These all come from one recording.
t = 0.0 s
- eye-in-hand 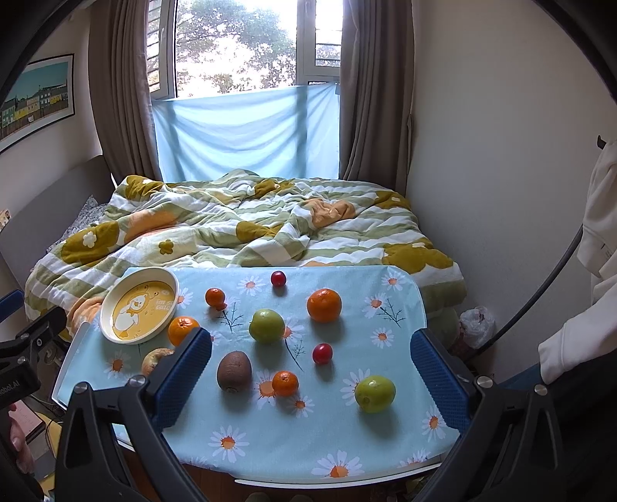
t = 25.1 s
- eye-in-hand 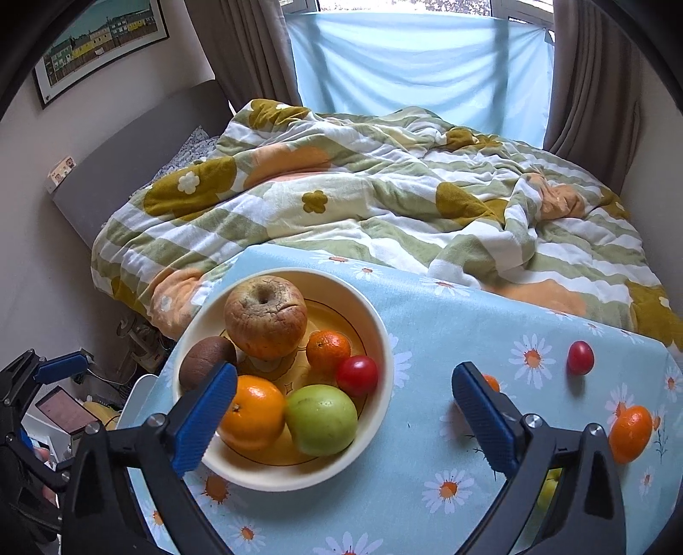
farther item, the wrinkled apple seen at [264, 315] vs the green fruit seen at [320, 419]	wrinkled apple
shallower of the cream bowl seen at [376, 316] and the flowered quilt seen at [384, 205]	cream bowl
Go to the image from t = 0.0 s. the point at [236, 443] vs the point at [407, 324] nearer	point at [236, 443]
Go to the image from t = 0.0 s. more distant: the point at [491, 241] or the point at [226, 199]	point at [226, 199]
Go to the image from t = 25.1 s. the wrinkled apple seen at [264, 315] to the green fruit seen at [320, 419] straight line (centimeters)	9
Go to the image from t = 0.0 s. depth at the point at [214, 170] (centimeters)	152
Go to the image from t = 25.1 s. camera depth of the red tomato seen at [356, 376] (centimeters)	19
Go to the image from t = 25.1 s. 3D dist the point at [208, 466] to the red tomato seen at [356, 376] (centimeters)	14
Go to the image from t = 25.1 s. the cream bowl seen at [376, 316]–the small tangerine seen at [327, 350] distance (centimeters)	5
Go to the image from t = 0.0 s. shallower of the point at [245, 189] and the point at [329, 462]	point at [329, 462]
